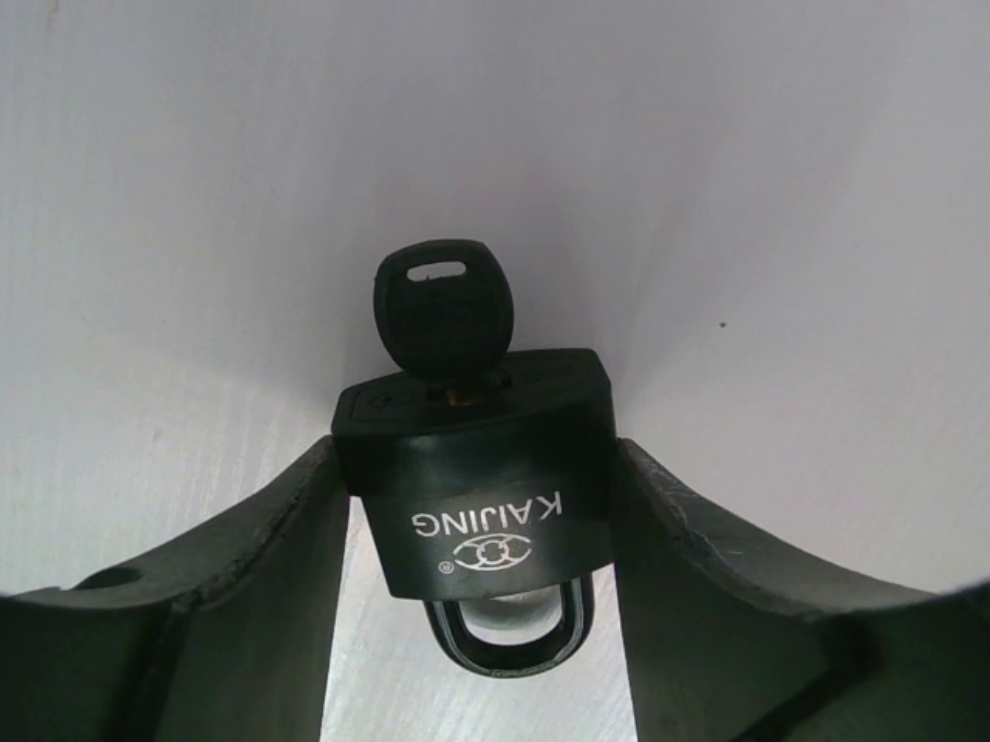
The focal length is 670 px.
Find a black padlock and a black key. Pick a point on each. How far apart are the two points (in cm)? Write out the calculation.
Black padlock: pixel (477, 444), depth ≈ 12.6 cm
Black key: pixel (441, 282), depth ≈ 12.5 cm
Gap in the image plane ≈ 3.1 cm
Depth gap = 12.6 − 12.5 = 0.1 cm
Distance = √(gap in the image plane² + depth gap²) = √(3.1² + 0.1²) = 3.1 cm
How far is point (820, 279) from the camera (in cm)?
14.9
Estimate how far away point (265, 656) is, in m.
0.083
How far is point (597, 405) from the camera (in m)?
0.130
